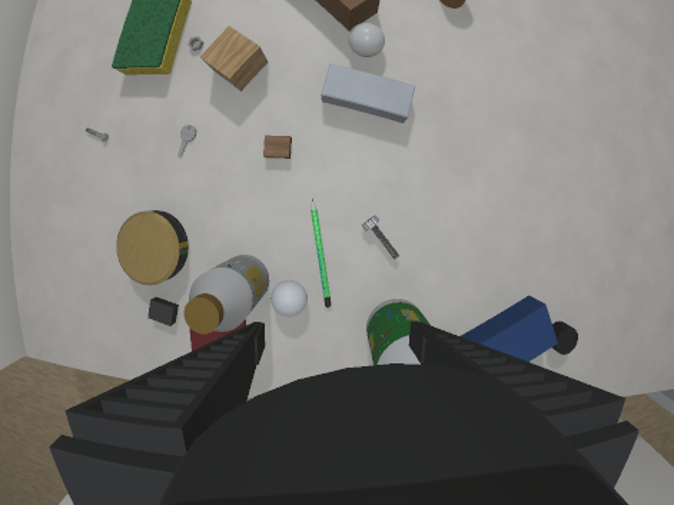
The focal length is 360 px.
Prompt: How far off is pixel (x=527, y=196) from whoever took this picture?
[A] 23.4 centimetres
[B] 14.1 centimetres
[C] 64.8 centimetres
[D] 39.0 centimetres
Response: D

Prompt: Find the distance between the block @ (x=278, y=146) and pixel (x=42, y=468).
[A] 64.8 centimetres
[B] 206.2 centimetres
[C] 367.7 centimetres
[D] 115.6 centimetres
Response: B

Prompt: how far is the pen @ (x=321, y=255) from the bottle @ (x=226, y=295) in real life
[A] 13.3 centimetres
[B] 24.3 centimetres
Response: A

